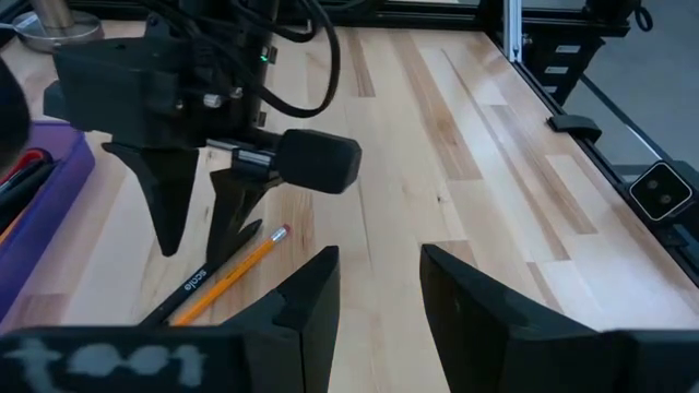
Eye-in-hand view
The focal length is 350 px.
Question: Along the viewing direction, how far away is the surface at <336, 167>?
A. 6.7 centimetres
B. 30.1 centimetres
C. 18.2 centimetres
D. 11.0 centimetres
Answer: C. 18.2 centimetres

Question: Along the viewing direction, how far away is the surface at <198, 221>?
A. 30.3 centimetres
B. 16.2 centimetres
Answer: A. 30.3 centimetres

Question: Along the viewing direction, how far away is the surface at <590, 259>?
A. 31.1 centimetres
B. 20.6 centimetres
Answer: A. 31.1 centimetres

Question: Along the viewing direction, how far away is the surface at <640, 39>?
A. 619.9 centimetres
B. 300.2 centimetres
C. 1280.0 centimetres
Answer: B. 300.2 centimetres

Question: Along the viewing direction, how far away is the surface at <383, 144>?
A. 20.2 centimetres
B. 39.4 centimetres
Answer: B. 39.4 centimetres

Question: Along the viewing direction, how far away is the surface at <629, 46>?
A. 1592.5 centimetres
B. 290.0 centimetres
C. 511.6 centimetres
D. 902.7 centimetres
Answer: B. 290.0 centimetres

